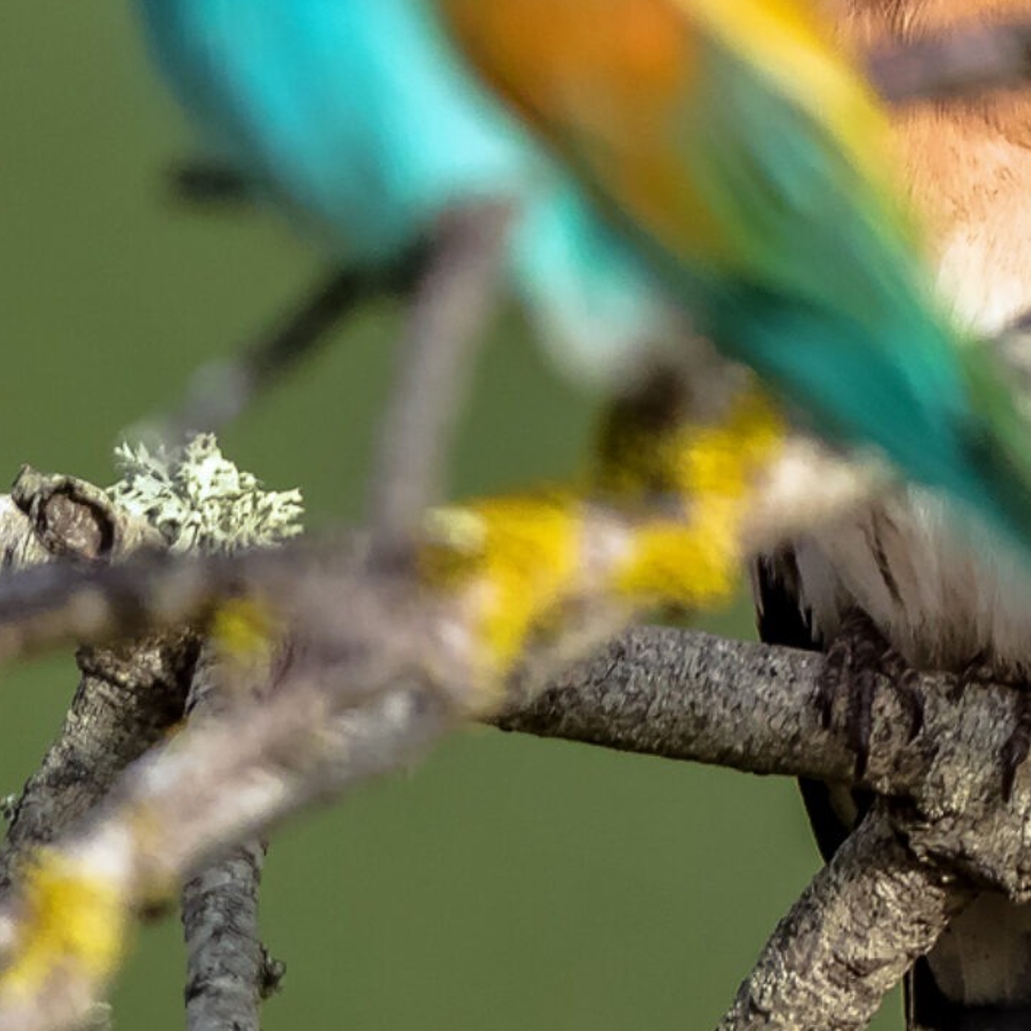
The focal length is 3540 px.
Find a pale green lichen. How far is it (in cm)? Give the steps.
Position in the image: (202, 498)
Edge pixels: (114, 463), (300, 529)
Size in pixels = sqrt((300 - 114)^2 + (529 - 463)^2) = 197 px
Actual size: about 2.2 cm
Distance = focal length * actual size / size in pixels = 3540 * 2.2 / 197 = 39.5 cm
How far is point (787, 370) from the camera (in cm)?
23.8
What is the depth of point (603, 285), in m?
0.24
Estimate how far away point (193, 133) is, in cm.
23.9
